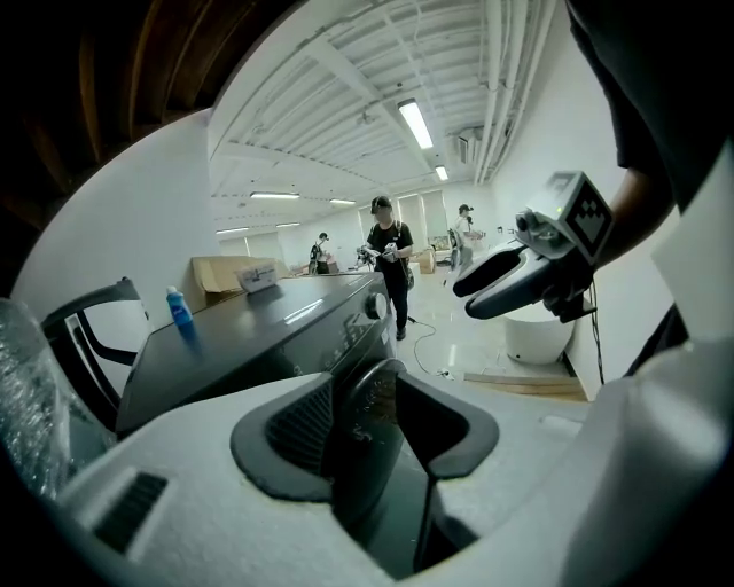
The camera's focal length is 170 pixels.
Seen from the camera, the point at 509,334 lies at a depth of 133.6 centimeters.
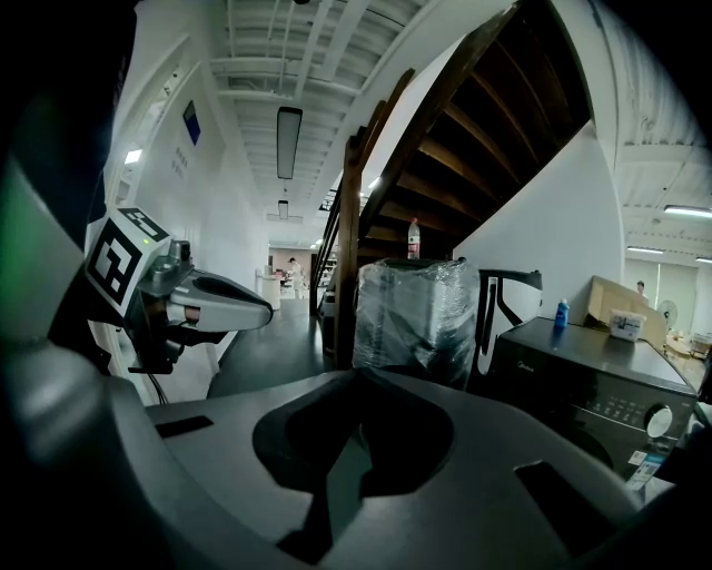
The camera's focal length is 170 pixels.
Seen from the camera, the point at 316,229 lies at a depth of 463.8 centimeters.
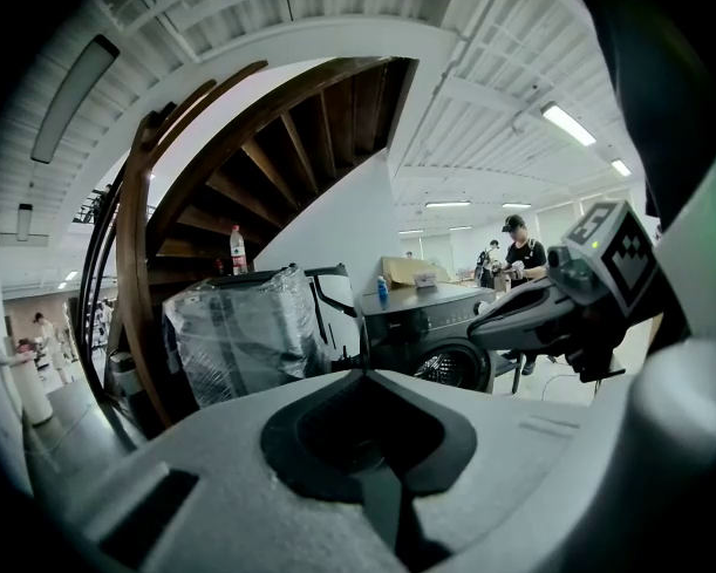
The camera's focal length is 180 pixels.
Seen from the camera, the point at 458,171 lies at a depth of 268.8 centimeters.
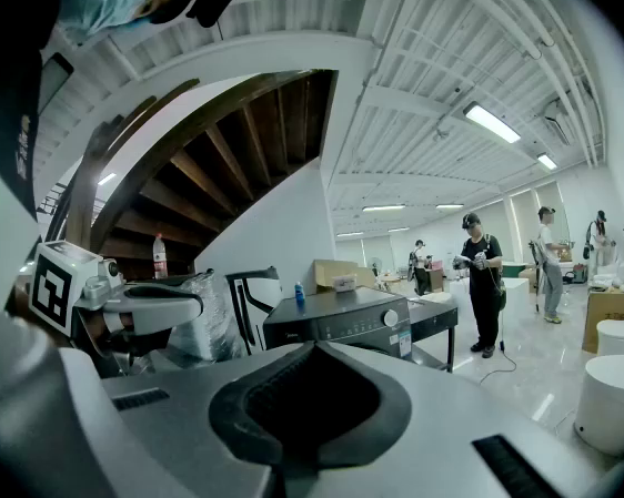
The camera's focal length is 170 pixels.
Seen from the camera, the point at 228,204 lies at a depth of 168.3 centimeters.
